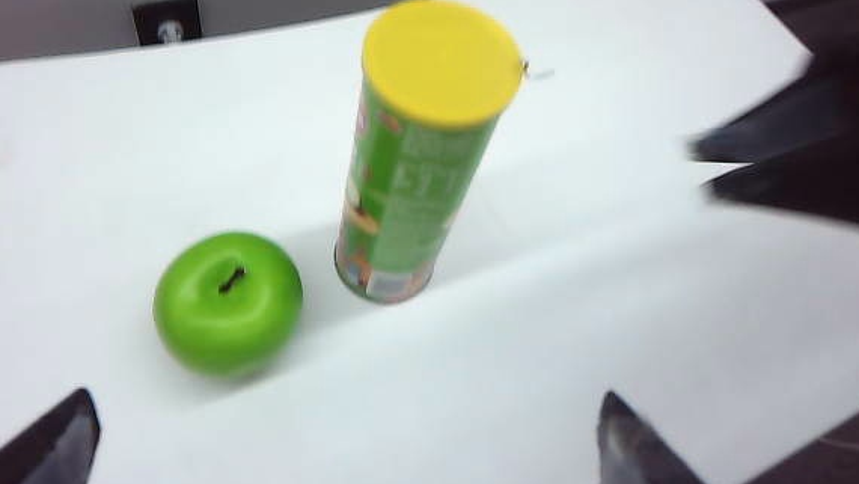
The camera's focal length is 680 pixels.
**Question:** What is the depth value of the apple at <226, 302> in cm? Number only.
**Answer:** 36.4

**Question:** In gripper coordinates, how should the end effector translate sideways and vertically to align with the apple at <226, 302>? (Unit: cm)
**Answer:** left: 9.1 / down: 17.2

